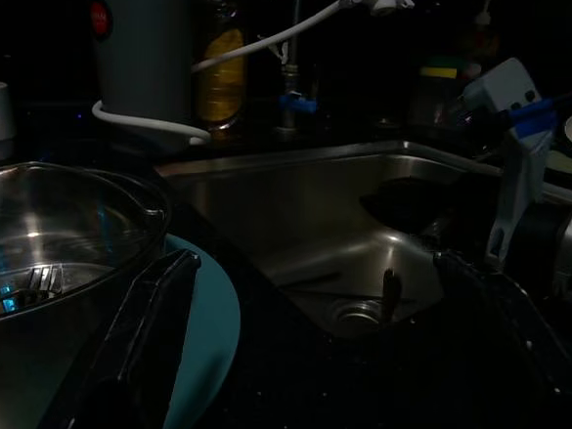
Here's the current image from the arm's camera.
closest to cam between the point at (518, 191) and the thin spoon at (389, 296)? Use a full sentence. From the camera's viewpoint, the closer of the point at (518, 191) and the thin spoon at (389, 296) is the point at (518, 191).
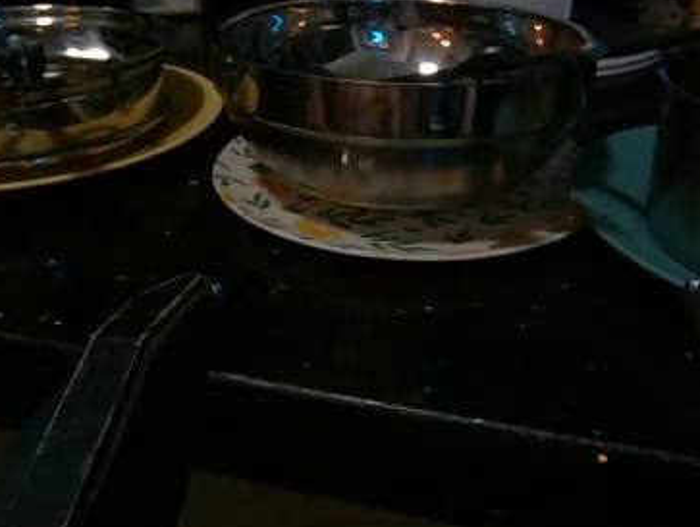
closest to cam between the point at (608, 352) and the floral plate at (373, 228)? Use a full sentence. From the camera's viewpoint, the closer of the point at (608, 352) and the floral plate at (373, 228) is the point at (608, 352).
